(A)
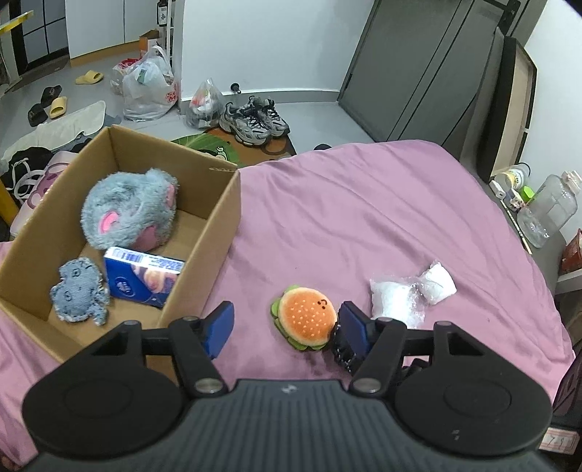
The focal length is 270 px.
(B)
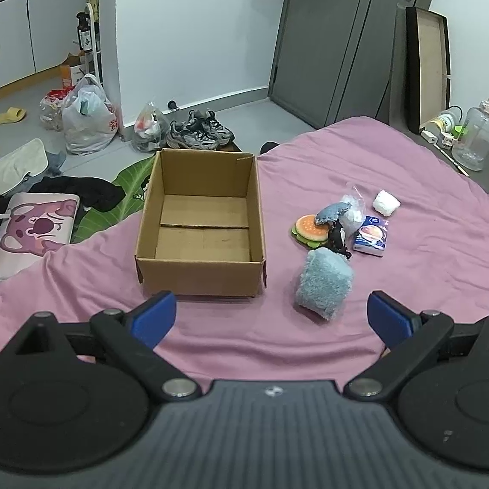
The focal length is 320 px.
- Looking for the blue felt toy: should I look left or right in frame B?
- right
